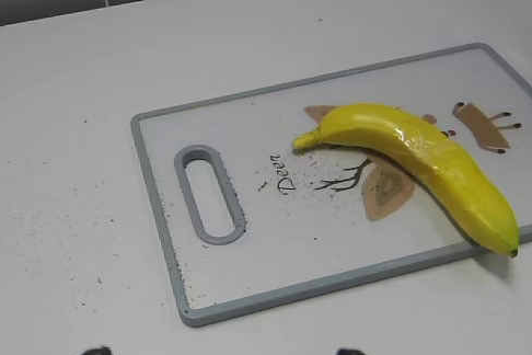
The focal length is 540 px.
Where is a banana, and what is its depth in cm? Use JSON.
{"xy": [388, 130], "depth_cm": 42.5}
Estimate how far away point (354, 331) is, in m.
0.36
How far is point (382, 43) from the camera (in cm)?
54.8
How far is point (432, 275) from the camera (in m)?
0.39
